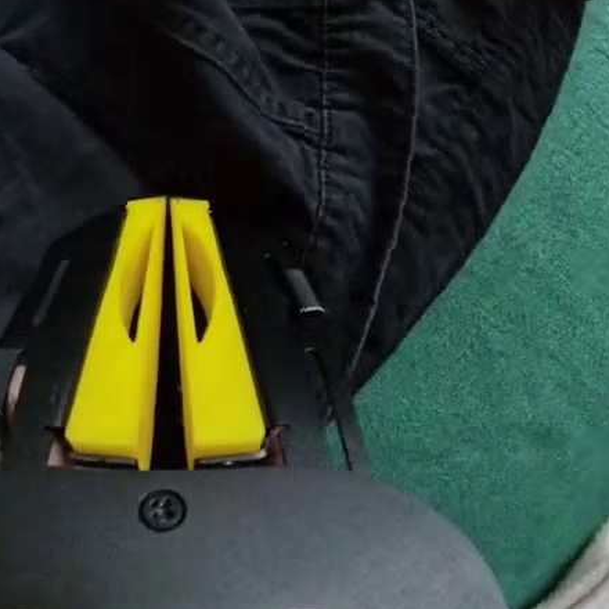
depth from camera for pixel (349, 320)
In millimeters, please.
=> 160 millimeters
Which of these is closer to the viewer: pixel (271, 428) or pixel (92, 101)?
=> pixel (271, 428)
Tell me how far into the scene pixel (281, 92) sits, measured from the camera. In millimeters, please.
=> 142 millimeters
What is the Euclidean distance between pixel (274, 82) and pixel (92, 101) in millimeters?
=> 86 millimeters
